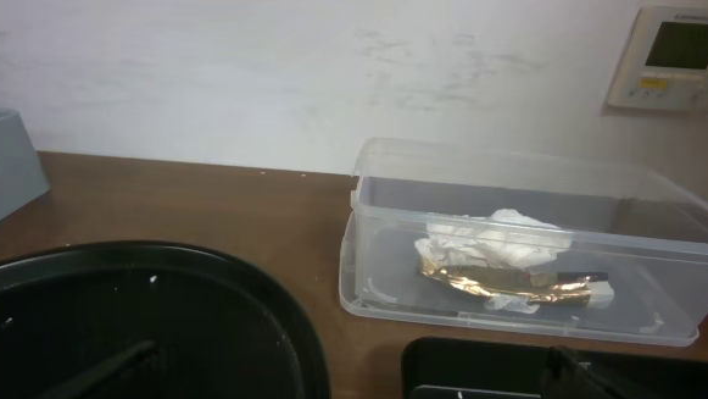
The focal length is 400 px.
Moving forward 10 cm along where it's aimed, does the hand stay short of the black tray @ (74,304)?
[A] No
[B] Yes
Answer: B
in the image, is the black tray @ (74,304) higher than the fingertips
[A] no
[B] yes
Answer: B
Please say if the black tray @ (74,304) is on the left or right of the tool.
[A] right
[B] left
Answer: B
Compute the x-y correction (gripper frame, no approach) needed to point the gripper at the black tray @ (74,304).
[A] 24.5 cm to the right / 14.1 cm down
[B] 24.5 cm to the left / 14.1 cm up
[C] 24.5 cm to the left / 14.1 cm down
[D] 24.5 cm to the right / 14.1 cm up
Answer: C
